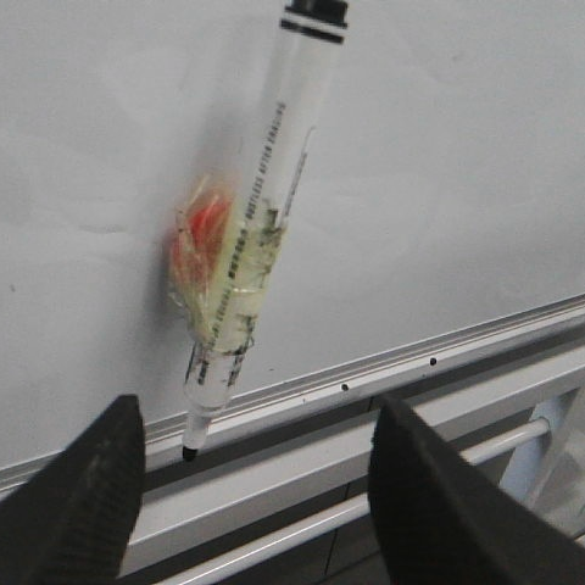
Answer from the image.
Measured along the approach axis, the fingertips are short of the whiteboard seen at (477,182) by 10.6cm.
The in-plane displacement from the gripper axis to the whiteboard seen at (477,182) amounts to 7.6cm to the right and 2.7cm up.
